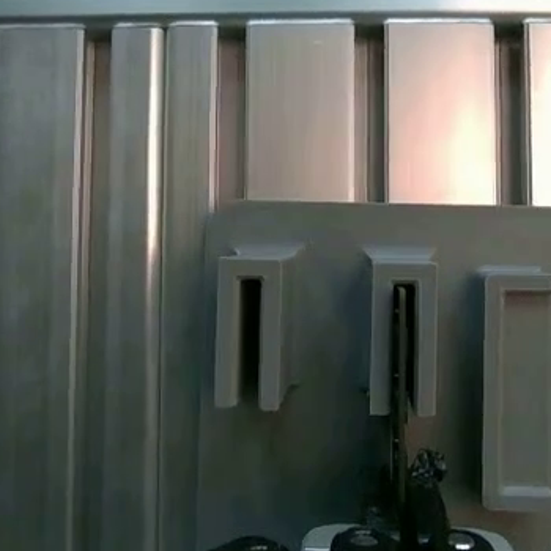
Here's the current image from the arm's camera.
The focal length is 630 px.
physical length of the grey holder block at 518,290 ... 6cm
